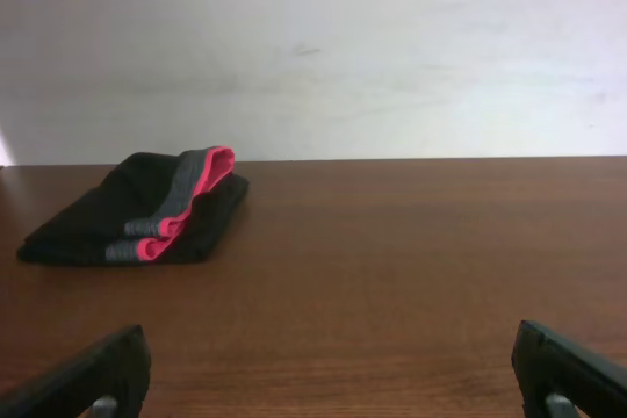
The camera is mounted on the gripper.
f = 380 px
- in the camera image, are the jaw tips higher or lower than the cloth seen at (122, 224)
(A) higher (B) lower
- (B)
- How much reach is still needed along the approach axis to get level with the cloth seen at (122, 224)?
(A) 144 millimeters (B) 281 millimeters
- (B)
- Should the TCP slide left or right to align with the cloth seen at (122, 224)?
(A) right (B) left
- (B)
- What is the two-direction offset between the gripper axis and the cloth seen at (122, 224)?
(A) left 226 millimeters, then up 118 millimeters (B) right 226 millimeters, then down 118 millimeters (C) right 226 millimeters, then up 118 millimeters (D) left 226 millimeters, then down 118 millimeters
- (D)
